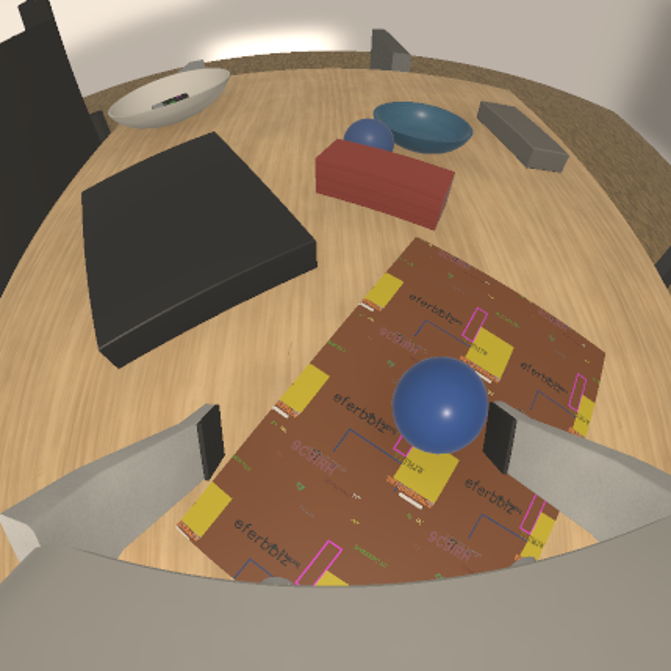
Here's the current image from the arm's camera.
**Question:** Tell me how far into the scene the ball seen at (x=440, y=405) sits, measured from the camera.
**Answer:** The ball seen at (x=440, y=405) sits about 117 millimetres away.

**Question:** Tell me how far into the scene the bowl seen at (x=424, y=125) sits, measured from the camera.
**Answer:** The bowl seen at (x=424, y=125) sits about 337 millimetres away.

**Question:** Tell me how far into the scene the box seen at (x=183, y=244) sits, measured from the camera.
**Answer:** The box seen at (x=183, y=244) sits about 205 millimetres away.

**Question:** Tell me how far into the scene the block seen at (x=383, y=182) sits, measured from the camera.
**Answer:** The block seen at (x=383, y=182) sits about 236 millimetres away.

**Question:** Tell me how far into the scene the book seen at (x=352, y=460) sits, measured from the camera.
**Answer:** The book seen at (x=352, y=460) sits about 143 millimetres away.

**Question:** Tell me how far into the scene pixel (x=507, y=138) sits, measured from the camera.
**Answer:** Pixel (x=507, y=138) sits about 334 millimetres away.

